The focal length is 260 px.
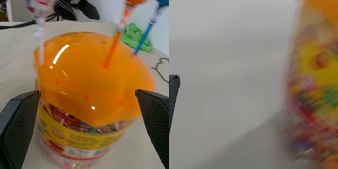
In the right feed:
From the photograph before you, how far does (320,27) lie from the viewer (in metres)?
0.160

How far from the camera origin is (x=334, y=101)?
16.7 cm

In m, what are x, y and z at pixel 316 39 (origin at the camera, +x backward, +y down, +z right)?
(-0.164, -0.028, 0.039)

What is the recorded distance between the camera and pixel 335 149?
0.654 feet

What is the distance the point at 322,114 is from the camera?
0.181 metres

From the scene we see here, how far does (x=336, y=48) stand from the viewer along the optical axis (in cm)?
15.1

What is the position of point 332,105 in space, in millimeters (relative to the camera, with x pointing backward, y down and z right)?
(-170, 13, 50)

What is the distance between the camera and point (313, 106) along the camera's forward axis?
0.185 m

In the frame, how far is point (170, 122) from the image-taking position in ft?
0.307

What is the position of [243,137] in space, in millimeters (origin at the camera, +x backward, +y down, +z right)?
(-261, 51, -10)

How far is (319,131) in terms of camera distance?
0.194m

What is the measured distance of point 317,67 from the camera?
0.167m
